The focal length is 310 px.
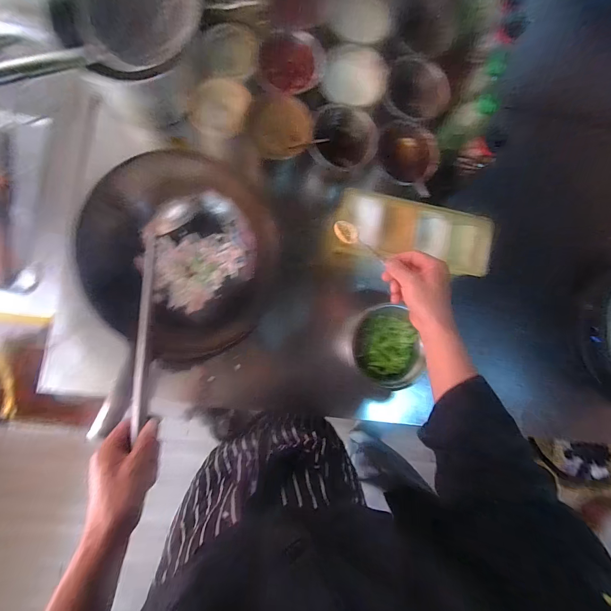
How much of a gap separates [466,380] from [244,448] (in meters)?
0.51

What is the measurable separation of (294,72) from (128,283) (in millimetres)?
530

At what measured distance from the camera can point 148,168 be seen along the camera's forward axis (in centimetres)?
58.3

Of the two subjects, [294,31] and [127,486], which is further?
[294,31]

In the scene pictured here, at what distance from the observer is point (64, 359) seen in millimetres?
599

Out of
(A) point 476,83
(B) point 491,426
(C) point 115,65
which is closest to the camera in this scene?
(B) point 491,426

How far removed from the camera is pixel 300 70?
622 mm

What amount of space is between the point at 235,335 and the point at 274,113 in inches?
16.96

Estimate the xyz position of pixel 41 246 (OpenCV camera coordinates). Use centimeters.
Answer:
(-52.5, -11.7, 62.3)

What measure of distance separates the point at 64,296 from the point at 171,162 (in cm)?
32.5

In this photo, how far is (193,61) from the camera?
1.826 ft

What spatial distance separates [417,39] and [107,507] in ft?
3.14

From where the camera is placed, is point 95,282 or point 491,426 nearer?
point 491,426

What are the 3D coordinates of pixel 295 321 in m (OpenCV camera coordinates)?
(-0.023, 0.037, 0.710)

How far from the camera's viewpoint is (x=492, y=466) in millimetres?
362

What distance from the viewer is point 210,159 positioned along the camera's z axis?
0.65 metres

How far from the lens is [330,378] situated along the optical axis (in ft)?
2.48

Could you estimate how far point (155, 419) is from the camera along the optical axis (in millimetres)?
450

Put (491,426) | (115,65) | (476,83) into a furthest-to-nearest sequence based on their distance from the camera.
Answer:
(476,83) > (115,65) > (491,426)

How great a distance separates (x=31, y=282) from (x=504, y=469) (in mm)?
837

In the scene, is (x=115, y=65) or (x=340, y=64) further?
(x=340, y=64)

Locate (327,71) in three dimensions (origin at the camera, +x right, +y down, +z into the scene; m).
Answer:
(0.044, -0.466, 0.626)

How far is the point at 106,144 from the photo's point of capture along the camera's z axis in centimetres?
65.2
